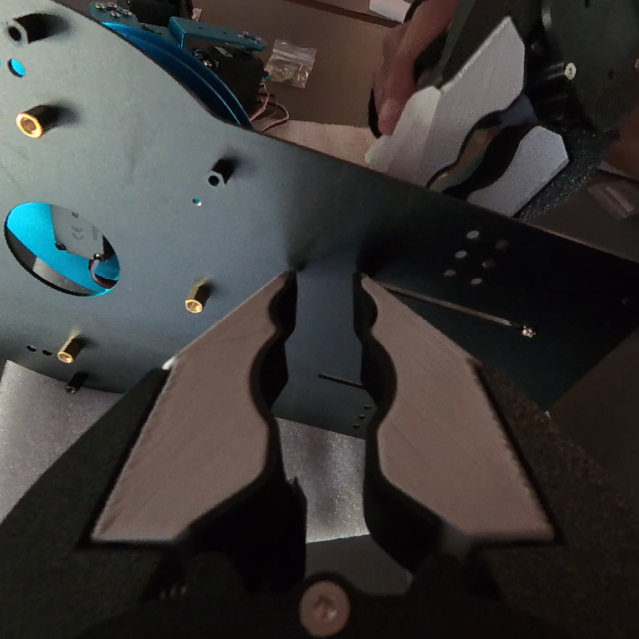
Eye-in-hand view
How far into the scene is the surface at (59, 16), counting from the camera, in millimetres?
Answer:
108mm from the camera.
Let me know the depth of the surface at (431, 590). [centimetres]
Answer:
5.6cm or so.
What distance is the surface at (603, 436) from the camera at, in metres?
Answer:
Looks like 0.256m.
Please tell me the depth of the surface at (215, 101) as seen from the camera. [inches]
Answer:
Its depth is about 6.7in.
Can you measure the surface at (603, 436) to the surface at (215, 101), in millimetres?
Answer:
They're about 268mm apart.
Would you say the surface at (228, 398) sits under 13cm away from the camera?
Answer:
yep
